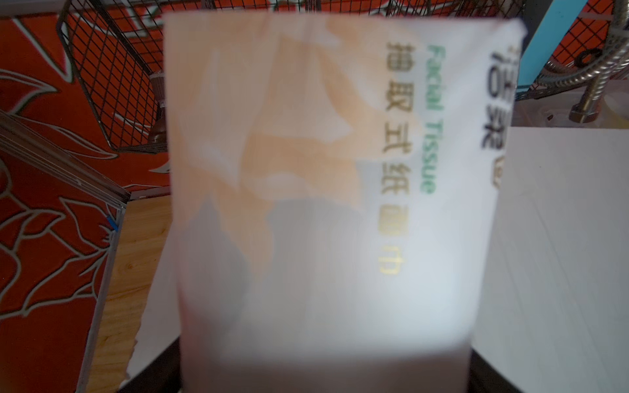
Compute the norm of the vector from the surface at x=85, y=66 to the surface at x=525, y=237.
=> Approximately 49 centimetres.
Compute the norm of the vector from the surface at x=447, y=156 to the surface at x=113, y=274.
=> Approximately 65 centimetres.
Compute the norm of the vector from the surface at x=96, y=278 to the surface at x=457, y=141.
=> Approximately 69 centimetres.
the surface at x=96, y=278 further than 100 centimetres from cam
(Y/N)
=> N.
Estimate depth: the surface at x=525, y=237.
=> Approximately 13 centimetres.
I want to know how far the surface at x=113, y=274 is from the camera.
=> Approximately 47 centimetres.
